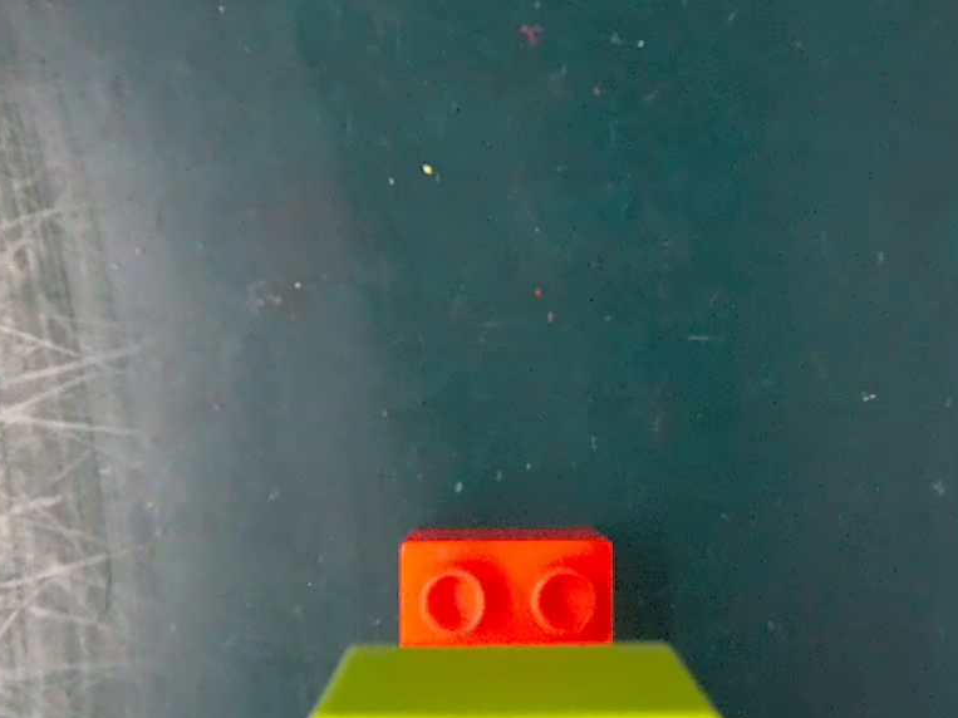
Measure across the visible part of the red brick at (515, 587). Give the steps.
Actual size ≈ 3.2 cm
Edges: (399, 589), (614, 587)
Size in pixels = sqrt((614 - 399)^2 + (589 - 587)^2) = 215 px
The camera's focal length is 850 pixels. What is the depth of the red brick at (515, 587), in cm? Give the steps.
Distance from the camera = focal length * actual size / size in pixels = 850 * 3.2 / 215 = 12.7 cm
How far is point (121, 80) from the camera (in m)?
0.142
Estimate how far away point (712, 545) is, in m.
0.146
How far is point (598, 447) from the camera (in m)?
0.146
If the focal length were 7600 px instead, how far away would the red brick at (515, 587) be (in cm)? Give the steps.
Distance from the camera = focal length * actual size / size in pixels = 7600 * 3.2 / 215 = 113.1 cm
